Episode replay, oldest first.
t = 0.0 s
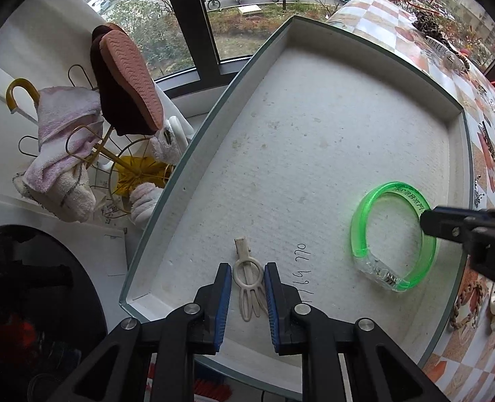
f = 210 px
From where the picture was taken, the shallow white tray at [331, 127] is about 14.8 cm away.
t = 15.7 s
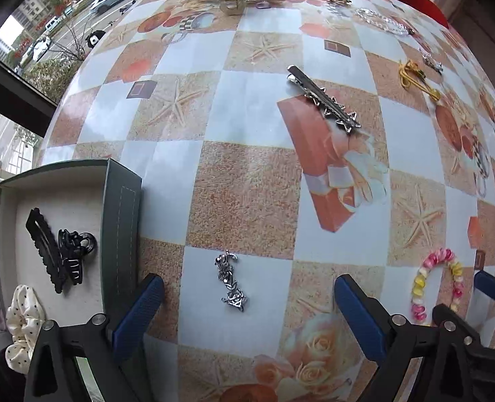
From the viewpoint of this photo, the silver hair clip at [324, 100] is 12.6 cm away.
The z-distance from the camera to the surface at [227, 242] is 11.7 cm.
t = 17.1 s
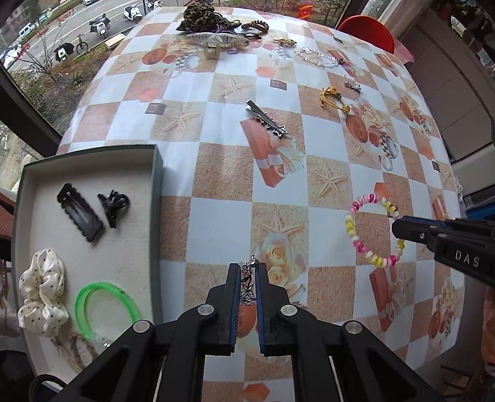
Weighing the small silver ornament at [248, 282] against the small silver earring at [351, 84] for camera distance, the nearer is the small silver ornament.
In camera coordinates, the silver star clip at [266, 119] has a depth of 24.6 cm.
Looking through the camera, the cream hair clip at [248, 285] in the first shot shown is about 12.5 cm away.
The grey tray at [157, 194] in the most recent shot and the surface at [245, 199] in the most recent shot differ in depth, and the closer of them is the grey tray at [157, 194] in the most recent shot.
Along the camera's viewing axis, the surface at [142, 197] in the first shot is 51.2 cm out.
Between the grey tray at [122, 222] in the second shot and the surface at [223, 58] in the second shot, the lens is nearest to the grey tray at [122, 222] in the second shot.
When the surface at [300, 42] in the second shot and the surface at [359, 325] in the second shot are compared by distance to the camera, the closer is the surface at [359, 325] in the second shot.
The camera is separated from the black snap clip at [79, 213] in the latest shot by 17.5 cm.
